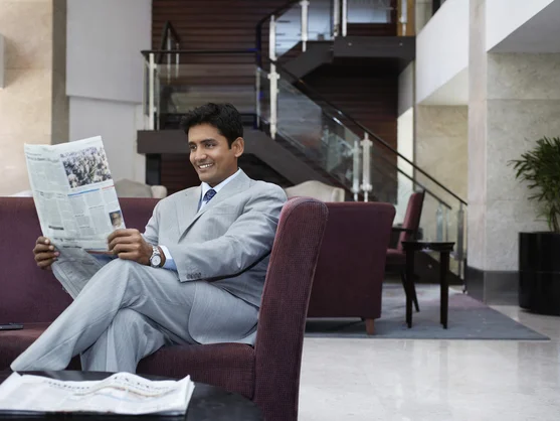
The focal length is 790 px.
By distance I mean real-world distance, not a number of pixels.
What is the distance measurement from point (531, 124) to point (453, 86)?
7.20 ft

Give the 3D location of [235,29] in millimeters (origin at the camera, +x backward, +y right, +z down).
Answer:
(-13279, -746, -3042)

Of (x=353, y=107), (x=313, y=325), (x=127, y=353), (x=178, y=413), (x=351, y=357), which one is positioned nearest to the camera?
(x=178, y=413)

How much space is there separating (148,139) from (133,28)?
113 inches

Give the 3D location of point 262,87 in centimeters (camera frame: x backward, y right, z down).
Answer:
(-1021, -22, -160)

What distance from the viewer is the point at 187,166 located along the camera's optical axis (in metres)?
13.1

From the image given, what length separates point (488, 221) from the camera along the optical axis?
7.46 meters

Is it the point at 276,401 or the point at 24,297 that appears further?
the point at 24,297

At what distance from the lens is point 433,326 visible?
581 cm

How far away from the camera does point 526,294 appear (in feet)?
22.8

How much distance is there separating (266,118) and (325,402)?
699 cm

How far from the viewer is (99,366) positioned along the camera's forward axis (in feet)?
7.20

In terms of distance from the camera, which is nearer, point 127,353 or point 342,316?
point 127,353

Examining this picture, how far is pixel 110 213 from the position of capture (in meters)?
2.37

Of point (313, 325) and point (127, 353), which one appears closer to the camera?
point (127, 353)

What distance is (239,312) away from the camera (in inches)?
98.2

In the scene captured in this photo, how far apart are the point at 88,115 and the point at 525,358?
8.48m

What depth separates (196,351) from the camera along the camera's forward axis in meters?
2.41

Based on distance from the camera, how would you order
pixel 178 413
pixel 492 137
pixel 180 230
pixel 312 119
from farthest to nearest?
pixel 312 119
pixel 492 137
pixel 180 230
pixel 178 413

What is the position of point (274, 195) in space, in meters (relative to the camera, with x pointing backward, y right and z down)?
(-2.69, -0.02, -0.05)

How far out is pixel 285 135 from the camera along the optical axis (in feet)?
33.2

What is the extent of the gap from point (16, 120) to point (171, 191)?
3.38 m

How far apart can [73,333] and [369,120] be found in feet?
37.5
